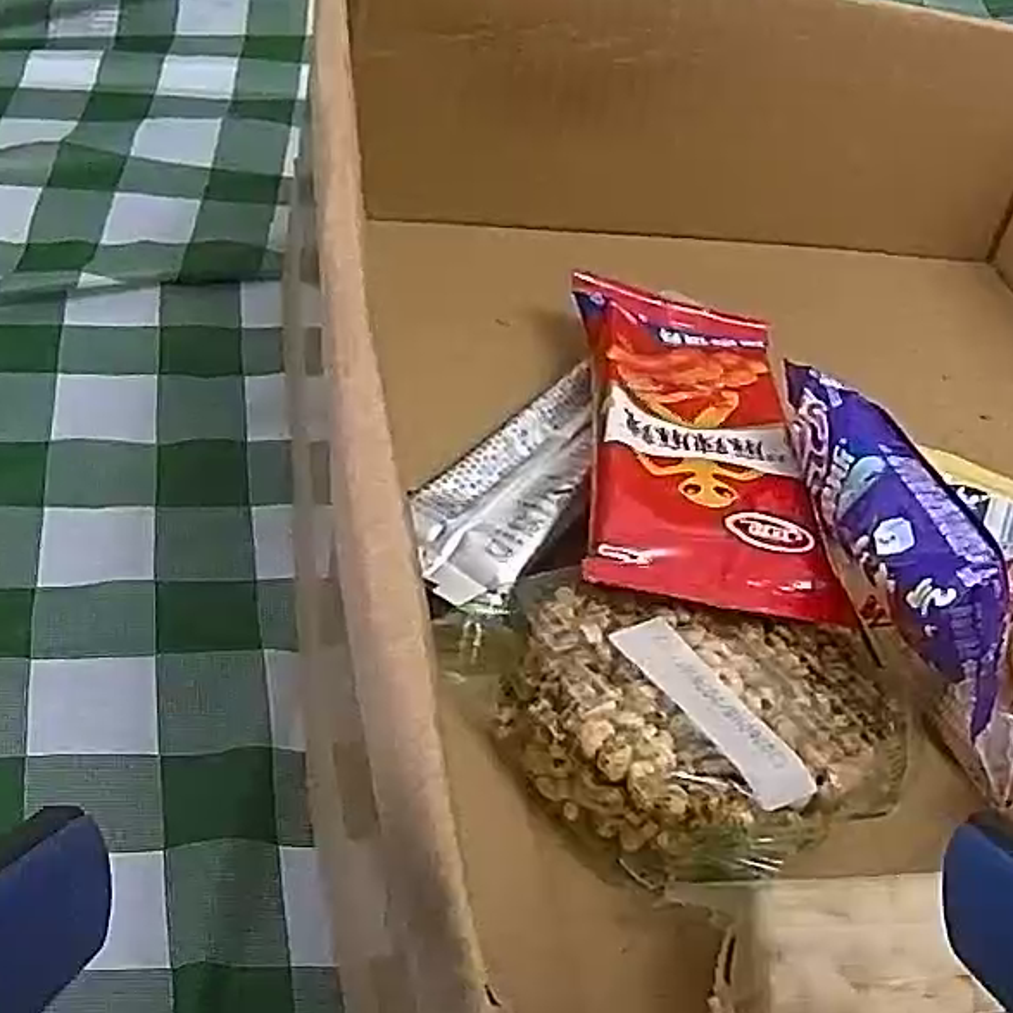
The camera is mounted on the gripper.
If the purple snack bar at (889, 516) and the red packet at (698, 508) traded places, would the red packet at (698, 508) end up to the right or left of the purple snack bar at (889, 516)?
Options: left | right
right
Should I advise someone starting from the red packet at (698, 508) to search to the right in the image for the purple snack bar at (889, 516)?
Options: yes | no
yes
